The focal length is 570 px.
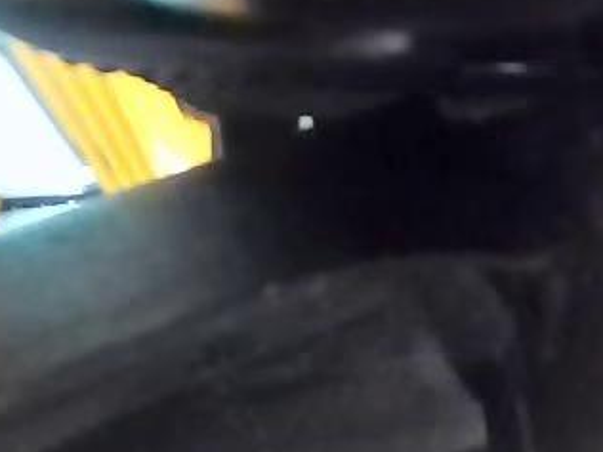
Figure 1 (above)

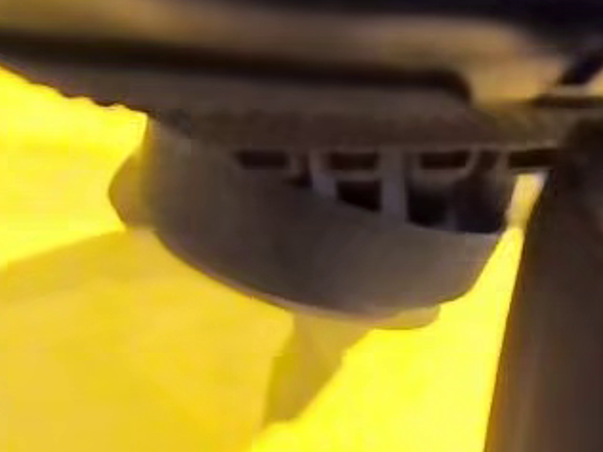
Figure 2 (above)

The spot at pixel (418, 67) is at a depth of 50 millimeters.
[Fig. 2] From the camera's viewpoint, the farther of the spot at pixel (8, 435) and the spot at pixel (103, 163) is the spot at pixel (103, 163).
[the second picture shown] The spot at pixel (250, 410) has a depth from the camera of 139 millimeters.
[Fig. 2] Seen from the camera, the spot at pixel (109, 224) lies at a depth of 180 millimeters.
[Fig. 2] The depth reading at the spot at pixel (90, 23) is 51 millimeters.
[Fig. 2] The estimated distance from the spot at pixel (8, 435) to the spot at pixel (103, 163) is 101 millimeters.
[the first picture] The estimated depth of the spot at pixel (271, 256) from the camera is 62 millimeters.
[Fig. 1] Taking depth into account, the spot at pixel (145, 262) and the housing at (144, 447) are 20 millimeters apart.
